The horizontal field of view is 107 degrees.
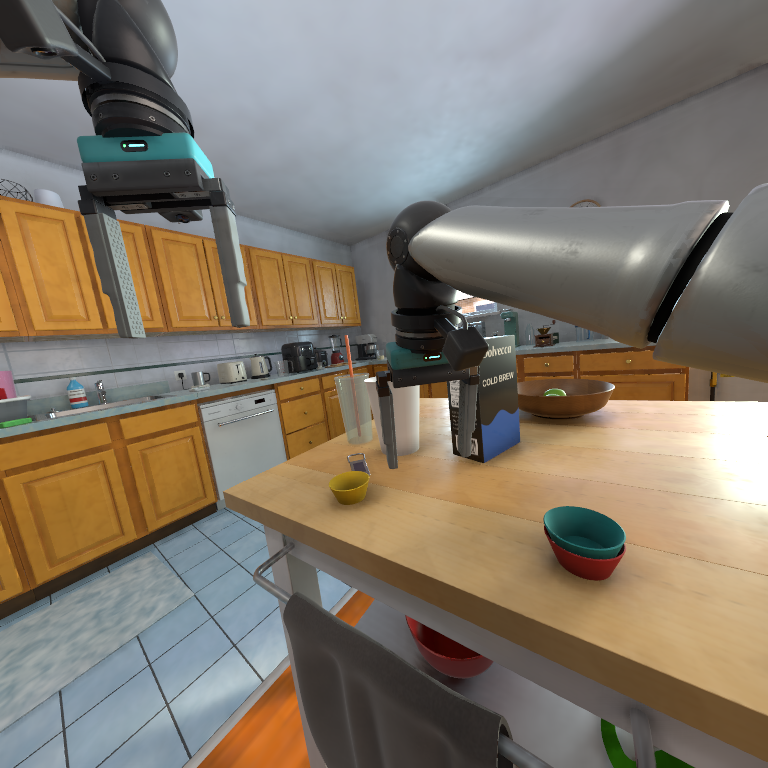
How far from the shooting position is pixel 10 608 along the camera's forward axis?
1.430 m

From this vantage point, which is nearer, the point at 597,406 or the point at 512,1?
the point at 597,406

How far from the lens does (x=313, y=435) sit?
9.211 ft

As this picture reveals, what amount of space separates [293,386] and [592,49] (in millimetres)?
2948

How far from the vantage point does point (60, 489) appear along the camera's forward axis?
1504 mm

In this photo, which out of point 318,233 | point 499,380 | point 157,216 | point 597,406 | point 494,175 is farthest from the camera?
point 318,233

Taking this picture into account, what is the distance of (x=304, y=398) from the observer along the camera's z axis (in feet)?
8.947

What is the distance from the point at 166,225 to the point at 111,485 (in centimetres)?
208.4

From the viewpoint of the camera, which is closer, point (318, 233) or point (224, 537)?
point (224, 537)

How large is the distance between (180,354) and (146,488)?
1161 millimetres

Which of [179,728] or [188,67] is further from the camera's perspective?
[188,67]

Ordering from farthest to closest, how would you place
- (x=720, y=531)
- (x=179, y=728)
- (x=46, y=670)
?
(x=46, y=670) > (x=179, y=728) > (x=720, y=531)

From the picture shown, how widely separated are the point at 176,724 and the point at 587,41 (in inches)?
136.93

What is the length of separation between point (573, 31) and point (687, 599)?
244.3 centimetres

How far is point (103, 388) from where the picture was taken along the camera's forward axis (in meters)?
2.003

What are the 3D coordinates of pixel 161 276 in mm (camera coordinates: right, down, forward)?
(-1639, -792, 2066)

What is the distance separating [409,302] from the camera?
0.822 ft

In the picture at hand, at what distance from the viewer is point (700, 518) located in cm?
31.1

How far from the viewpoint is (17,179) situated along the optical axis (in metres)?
1.775

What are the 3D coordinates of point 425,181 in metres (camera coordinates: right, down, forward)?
(0.392, -1.912, 2.649)

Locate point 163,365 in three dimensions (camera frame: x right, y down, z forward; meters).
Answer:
(-1.841, -0.154, 2.342)

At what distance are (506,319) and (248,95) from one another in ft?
8.082

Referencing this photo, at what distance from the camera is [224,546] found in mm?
1763
